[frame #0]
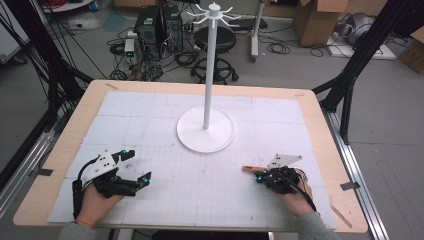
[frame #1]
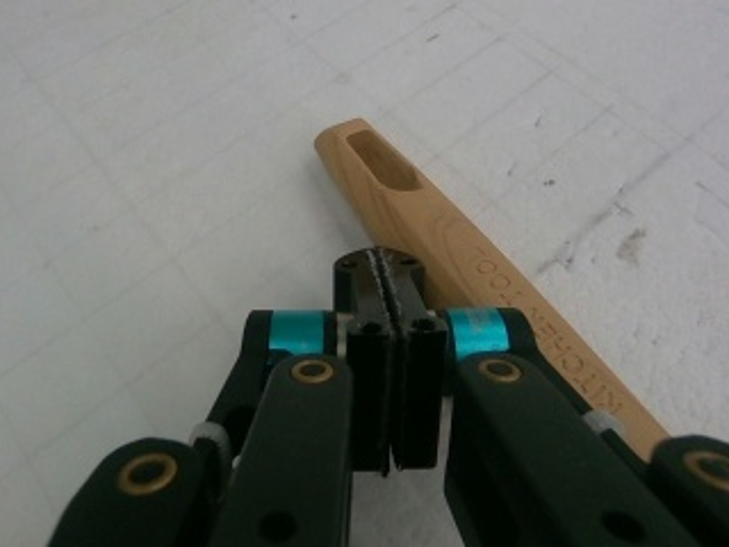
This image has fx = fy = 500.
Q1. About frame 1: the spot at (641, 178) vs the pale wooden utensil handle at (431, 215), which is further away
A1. spot at (641, 178)

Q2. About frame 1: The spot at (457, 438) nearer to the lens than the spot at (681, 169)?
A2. Yes

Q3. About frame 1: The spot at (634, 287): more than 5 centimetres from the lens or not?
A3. Yes

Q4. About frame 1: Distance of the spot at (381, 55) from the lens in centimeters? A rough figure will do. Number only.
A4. 15

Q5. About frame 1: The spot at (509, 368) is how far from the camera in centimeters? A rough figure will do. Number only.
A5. 7

